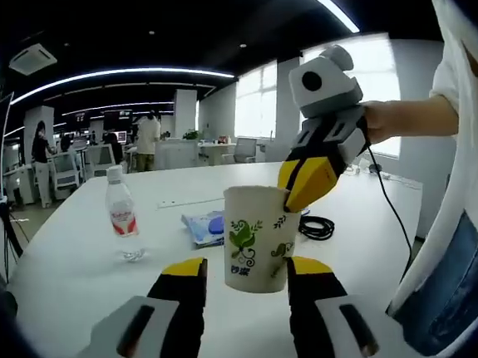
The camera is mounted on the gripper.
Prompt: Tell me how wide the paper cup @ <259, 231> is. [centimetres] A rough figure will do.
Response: Approximately 6 centimetres.

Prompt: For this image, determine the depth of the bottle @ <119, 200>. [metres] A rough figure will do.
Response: Approximately 0.23 metres.

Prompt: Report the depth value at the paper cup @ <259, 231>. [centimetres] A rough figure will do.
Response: Approximately 12 centimetres.

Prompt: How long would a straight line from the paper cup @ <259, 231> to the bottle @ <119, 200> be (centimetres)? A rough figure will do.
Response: Approximately 24 centimetres.

